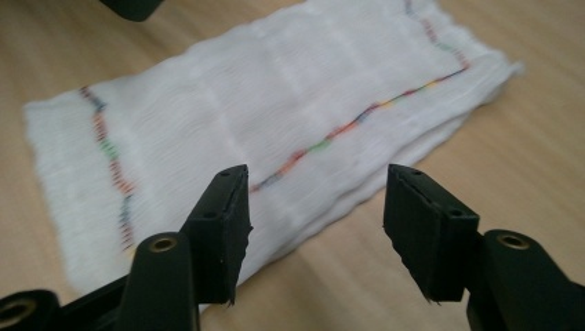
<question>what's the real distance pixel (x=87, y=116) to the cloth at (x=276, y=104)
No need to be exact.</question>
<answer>4in</answer>
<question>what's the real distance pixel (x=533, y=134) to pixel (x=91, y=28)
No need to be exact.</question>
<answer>12in</answer>
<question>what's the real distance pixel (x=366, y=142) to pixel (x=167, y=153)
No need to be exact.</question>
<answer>4in</answer>
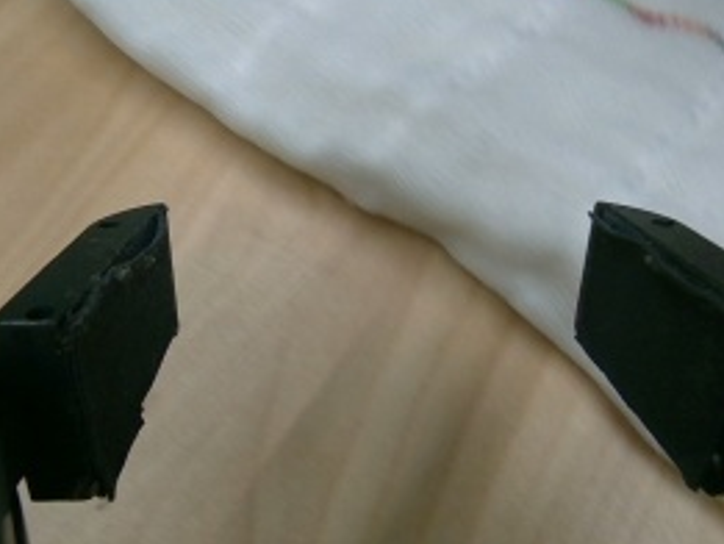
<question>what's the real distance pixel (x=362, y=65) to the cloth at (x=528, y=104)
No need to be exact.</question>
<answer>2in</answer>
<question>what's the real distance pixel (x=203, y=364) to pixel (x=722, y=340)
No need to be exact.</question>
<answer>4in</answer>
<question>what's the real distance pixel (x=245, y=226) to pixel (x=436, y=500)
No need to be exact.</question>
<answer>3in</answer>
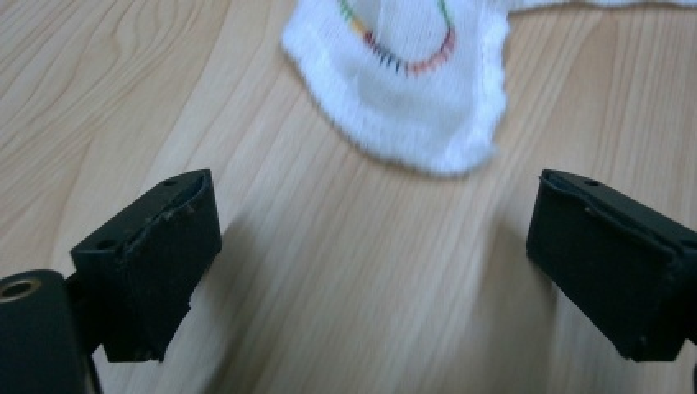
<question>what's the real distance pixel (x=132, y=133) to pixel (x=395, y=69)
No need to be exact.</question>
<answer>4in</answer>
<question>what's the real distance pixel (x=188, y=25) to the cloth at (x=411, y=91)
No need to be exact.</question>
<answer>3in</answer>
